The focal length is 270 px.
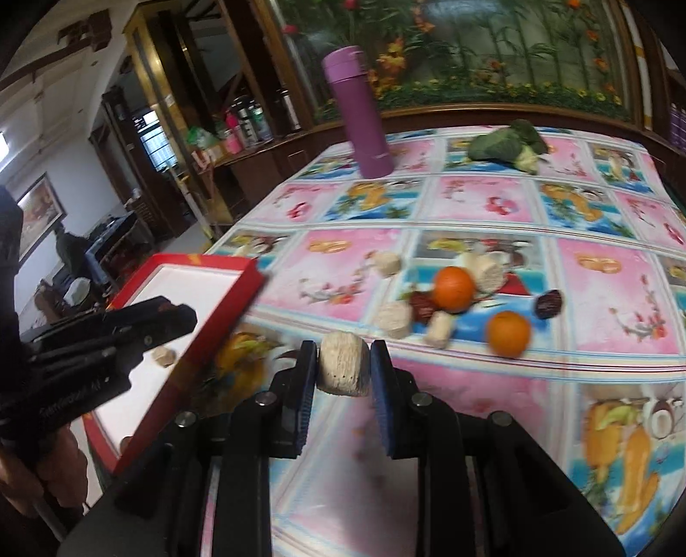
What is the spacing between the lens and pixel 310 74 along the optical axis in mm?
1141

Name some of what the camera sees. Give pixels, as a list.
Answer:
- box (206, 318)

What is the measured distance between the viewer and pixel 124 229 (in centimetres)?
257.9

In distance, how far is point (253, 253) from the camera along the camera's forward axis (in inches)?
13.53

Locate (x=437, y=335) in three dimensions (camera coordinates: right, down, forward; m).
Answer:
(0.058, 0.035, 0.153)

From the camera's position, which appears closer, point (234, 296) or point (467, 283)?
point (467, 283)

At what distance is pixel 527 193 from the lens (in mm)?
264

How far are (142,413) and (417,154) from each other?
55.4 cm

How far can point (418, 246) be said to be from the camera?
0.817 feet

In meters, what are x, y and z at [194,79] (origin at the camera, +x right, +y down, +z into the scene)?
(-1.192, -1.609, 1.446)

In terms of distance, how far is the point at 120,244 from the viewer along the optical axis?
2.942 meters

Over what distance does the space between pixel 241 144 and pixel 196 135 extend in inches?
14.93

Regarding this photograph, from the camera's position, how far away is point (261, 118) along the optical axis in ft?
4.813

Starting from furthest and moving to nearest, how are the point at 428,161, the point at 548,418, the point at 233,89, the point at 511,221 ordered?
the point at 233,89, the point at 428,161, the point at 511,221, the point at 548,418

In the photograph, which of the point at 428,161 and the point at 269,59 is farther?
the point at 269,59

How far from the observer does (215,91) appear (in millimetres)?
1614

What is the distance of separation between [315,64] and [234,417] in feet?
5.165

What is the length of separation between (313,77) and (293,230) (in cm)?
131.0
